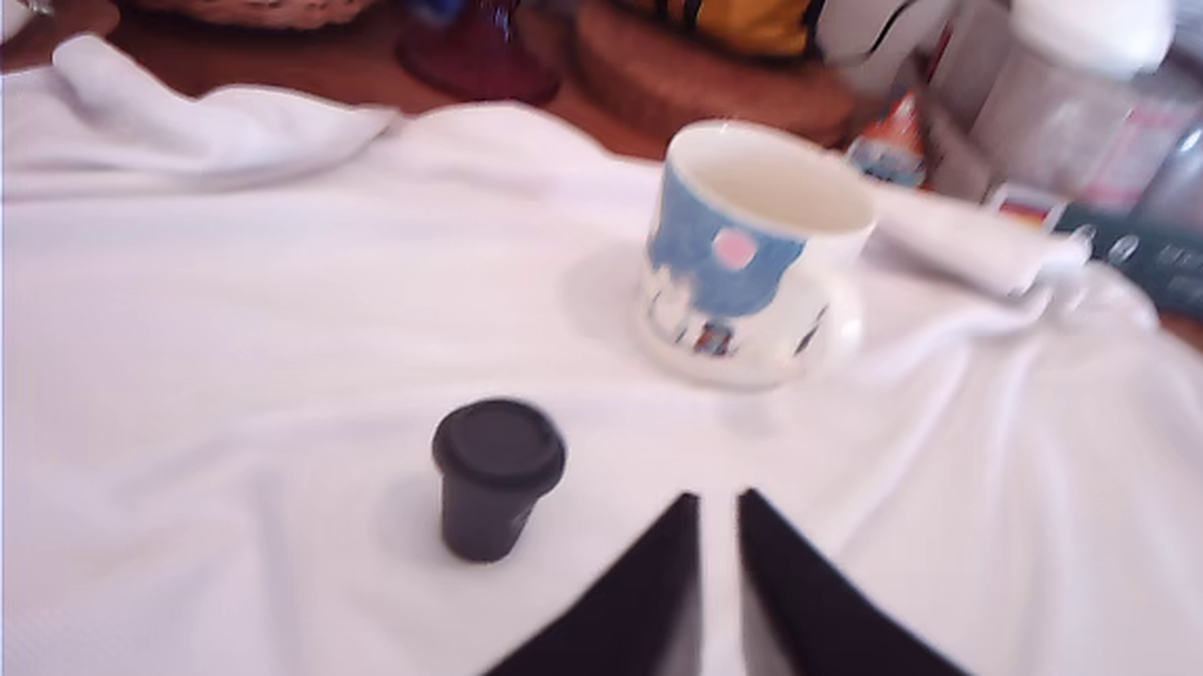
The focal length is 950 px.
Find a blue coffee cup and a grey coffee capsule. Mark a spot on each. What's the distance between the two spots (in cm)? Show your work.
Blue coffee cup: pixel (746, 250), depth ~ 32.9 cm
Grey coffee capsule: pixel (496, 475), depth ~ 26.0 cm
Offset in the image plane ~ 9.8 cm
Depth offset = 32.9 - 26.0 = 6.9 cm
Distance = sqrt(offset in the image plane**2 + depth offset**2) = sqrt(9.8**2 + 6.9**2) = 12.0 cm
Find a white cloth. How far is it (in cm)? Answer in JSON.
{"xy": [250, 326], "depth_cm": 33.1}
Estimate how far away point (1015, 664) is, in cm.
30.4
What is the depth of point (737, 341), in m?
0.354
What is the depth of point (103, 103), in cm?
38.0
